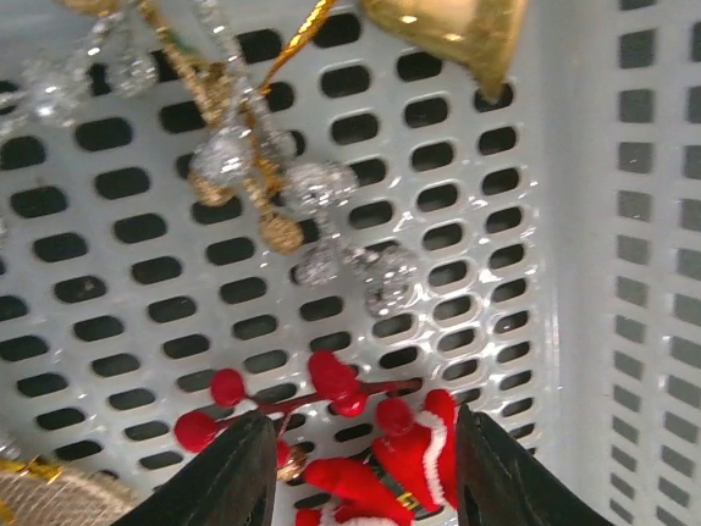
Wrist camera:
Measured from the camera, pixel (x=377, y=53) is 95 millimeters away.
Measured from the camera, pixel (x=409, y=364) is 122 millimeters away.
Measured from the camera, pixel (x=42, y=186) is 92 millimeters away.
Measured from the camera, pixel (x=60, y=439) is 110 millimeters away.
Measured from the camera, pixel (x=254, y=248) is 105 millimeters away.
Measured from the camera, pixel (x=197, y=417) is 111 millimeters away.
